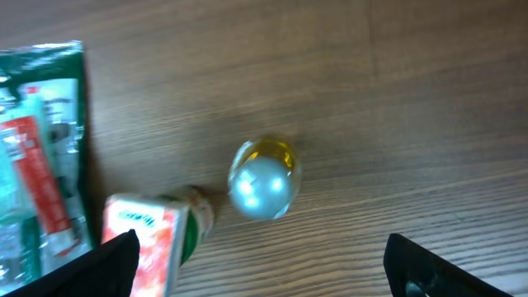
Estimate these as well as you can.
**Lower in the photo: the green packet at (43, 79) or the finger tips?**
The finger tips.

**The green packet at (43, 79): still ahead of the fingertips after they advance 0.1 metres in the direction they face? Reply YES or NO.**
YES.

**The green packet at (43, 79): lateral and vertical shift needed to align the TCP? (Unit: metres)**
0.249 metres to the left, then 0.017 metres up.

